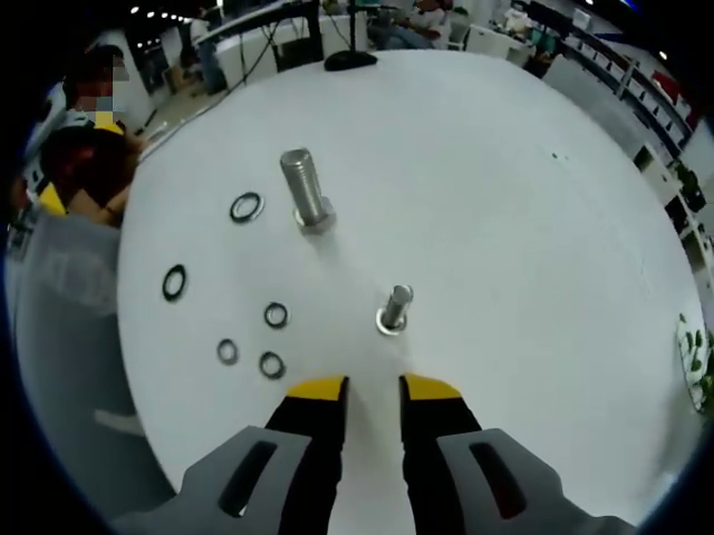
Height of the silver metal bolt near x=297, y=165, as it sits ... 2.6 in
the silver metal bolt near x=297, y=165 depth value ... 4.7 in
